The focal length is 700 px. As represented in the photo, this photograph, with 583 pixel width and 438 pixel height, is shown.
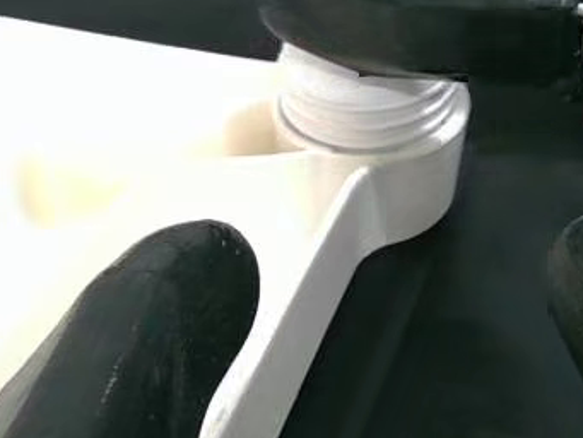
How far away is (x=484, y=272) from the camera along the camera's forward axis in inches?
8.89

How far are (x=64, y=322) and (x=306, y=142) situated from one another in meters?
0.14

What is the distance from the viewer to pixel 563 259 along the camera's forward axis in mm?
94

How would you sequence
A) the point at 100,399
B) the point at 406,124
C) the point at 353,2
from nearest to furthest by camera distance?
the point at 100,399, the point at 353,2, the point at 406,124

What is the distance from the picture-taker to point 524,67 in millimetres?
135

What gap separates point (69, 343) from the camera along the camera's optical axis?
0.07m

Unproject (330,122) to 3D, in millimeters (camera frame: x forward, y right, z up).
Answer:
(201, 12, 28)

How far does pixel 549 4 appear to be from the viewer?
124mm

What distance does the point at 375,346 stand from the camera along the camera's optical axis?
0.21 meters

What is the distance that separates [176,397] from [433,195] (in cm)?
17.0

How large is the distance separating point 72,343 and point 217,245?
0.099ft

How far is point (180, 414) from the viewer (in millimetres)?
74

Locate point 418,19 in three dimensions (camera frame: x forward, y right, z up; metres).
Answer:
(0.137, 0.025, 0.040)

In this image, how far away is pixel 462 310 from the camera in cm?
21.6

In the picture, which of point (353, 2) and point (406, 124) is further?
point (406, 124)

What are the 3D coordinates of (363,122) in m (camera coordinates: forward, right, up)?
(0.198, 0.021, 0.028)

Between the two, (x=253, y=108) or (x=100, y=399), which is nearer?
(x=100, y=399)

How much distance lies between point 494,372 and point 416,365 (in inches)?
0.90

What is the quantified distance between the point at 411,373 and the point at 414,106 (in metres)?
0.08

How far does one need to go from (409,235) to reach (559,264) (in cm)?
14.0

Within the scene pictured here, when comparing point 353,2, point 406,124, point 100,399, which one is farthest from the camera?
point 406,124

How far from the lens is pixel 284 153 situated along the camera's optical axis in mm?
219
